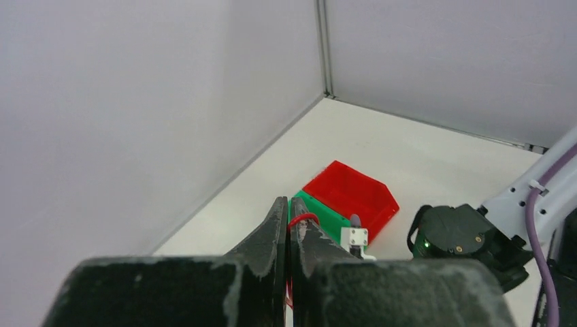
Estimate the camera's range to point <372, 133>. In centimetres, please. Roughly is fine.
Roughly 88 centimetres.
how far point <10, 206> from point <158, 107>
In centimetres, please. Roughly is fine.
Looks like 30 centimetres.
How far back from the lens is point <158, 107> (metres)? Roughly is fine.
Its depth is about 0.62 metres.
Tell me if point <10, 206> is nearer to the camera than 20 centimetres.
no
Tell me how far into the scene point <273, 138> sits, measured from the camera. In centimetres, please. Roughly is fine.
Its depth is about 95 centimetres.
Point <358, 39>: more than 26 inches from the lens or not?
yes
